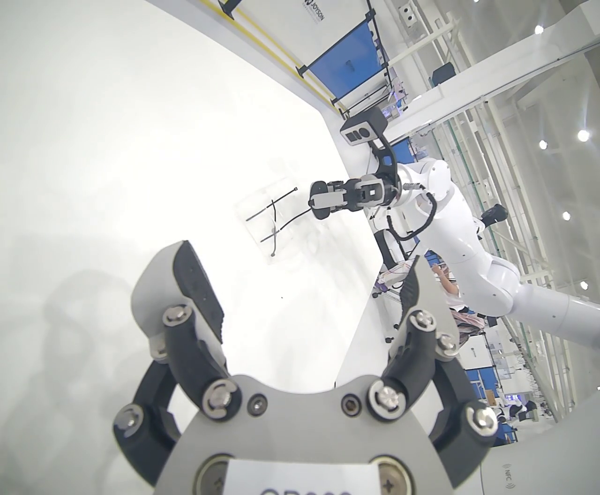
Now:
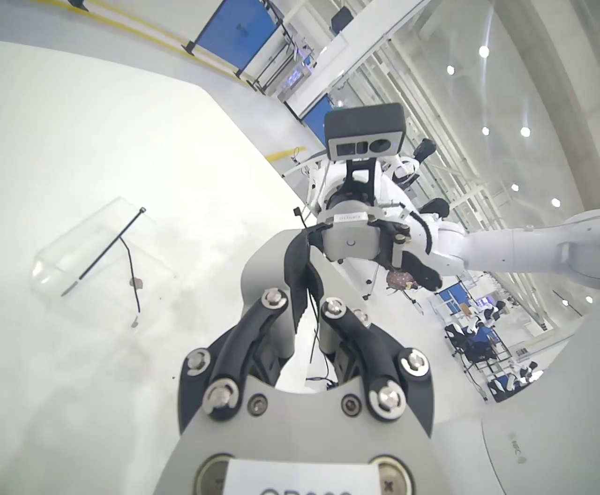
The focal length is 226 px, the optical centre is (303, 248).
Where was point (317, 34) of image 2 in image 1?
[415, 82]
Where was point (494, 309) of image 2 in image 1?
[522, 408]
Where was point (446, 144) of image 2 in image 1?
[519, 216]
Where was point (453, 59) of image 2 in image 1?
[549, 135]
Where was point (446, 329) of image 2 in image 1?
hidden
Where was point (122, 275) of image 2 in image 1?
[268, 225]
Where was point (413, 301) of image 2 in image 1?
hidden
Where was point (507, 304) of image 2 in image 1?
[538, 409]
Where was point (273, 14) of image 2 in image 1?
[381, 55]
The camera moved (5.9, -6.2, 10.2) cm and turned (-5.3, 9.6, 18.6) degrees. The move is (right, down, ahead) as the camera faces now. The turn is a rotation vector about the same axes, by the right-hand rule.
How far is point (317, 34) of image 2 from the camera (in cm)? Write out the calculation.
Match in image 1: (415, 82)
Lens distortion: too large to triangulate
Depth ≈ 389.0 cm
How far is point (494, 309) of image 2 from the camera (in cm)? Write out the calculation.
Match in image 1: (522, 408)
Lens distortion: too large to triangulate
Depth ≈ 438.2 cm
